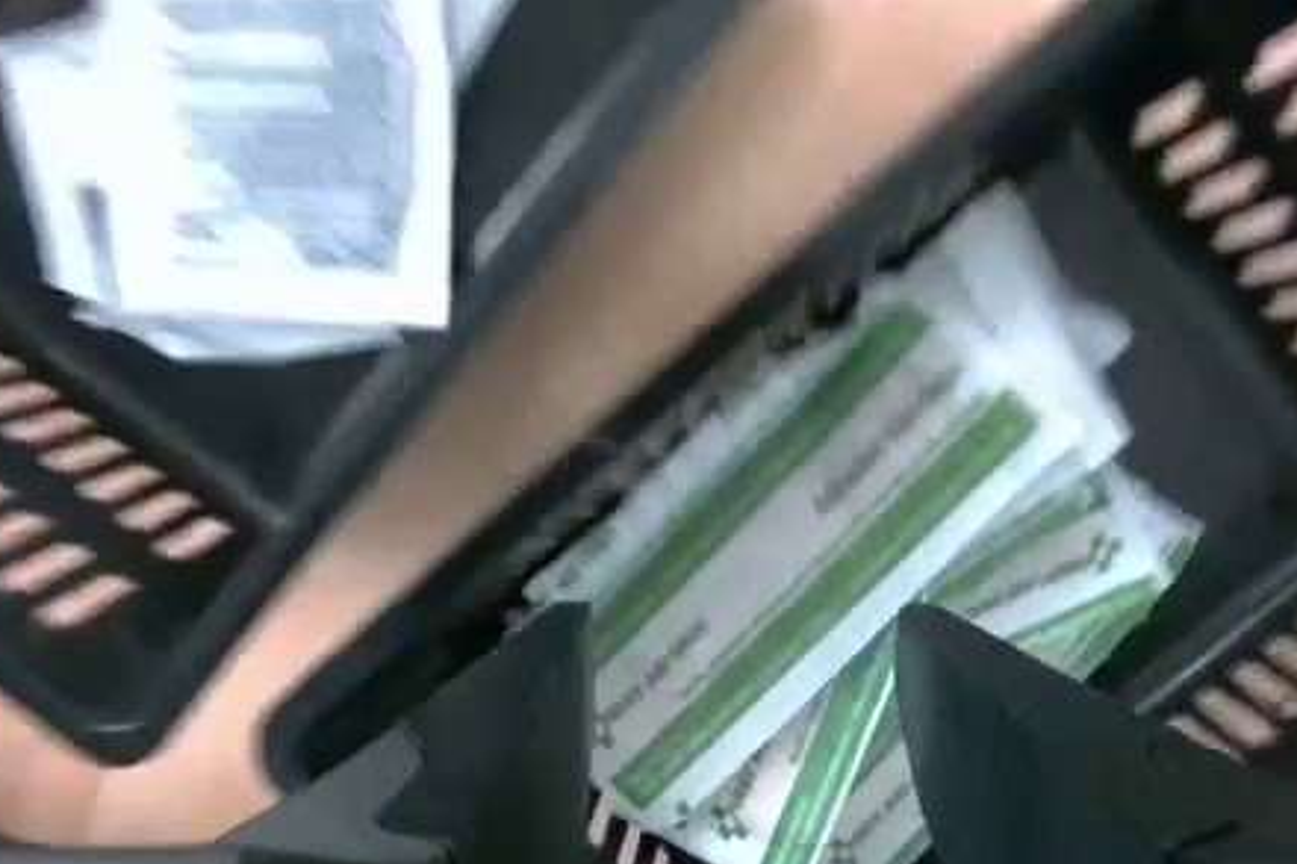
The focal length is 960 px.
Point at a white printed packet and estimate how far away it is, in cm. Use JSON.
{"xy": [812, 535], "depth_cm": 14.6}
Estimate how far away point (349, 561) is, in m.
0.164
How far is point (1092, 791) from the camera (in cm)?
6.7
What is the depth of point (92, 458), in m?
0.147
